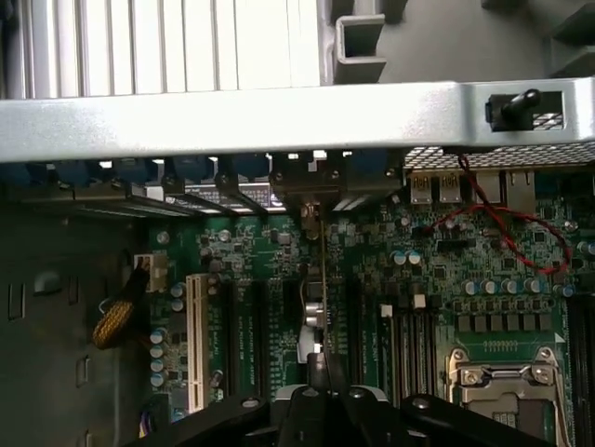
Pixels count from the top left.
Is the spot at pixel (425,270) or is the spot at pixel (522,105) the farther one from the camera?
The spot at pixel (425,270)
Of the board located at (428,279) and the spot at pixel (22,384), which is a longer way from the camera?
The board located at (428,279)
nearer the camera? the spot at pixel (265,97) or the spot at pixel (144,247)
The spot at pixel (265,97)
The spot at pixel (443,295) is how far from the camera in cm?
24.0 centimeters
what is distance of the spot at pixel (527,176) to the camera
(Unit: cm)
21.2 centimeters
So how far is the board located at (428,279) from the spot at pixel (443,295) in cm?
1.5 centimeters
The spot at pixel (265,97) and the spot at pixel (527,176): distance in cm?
18.5 centimeters
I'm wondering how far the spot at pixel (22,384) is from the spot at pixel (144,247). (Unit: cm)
11.3 centimeters
